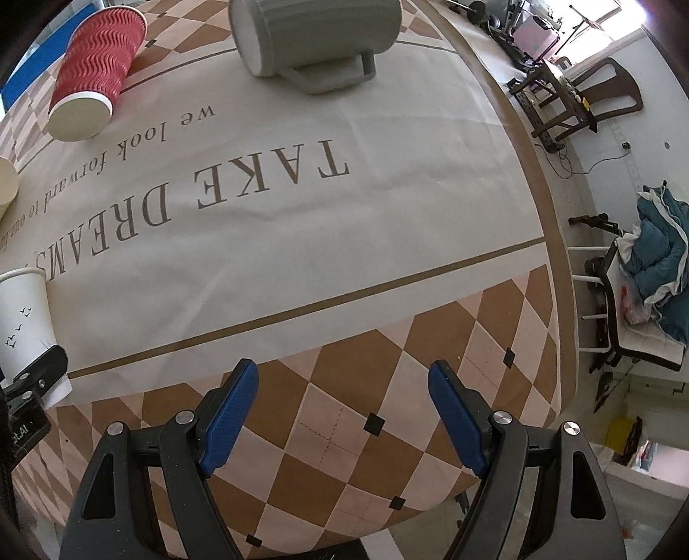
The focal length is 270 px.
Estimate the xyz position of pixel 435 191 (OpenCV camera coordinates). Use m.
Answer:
(0.066, -0.072, 0.171)

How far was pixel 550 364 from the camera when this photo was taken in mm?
196

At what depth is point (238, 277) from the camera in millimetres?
145

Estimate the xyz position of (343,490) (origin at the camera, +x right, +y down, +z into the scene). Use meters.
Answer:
(0.001, 0.143, 0.154)

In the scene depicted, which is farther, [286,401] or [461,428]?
[286,401]

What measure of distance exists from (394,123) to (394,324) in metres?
0.146

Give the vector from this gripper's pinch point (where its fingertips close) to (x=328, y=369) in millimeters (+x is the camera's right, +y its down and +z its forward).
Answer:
(-9, 9, 25)

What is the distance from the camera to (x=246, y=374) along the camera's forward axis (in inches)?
3.72

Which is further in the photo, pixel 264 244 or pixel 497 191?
pixel 497 191

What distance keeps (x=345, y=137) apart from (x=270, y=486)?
0.245m

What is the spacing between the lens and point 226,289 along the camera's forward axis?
0.143m

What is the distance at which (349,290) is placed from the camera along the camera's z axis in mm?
158

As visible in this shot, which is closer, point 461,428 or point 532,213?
point 461,428

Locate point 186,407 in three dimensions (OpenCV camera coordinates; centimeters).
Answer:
(-9.8, 7.2, 13.5)

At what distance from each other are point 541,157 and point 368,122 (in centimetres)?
176.9

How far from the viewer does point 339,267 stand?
15.7 cm

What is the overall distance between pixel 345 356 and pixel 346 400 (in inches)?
1.13

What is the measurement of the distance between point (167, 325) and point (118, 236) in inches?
2.83

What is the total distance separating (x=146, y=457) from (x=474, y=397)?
10.8cm

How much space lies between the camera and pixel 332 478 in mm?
153

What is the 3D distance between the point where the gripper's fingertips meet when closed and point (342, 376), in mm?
30

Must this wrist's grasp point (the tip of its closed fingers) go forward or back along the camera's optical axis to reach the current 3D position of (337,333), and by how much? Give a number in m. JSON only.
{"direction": "forward", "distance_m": 0.027}

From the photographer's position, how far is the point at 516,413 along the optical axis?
18.6cm

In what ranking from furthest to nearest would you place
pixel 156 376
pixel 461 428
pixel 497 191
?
1. pixel 497 191
2. pixel 156 376
3. pixel 461 428

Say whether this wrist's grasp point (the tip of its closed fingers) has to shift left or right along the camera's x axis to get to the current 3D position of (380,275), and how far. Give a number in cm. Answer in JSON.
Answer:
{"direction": "right", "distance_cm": 2.2}

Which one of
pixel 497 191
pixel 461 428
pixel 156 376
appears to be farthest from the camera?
pixel 497 191

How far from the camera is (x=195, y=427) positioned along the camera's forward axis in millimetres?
63
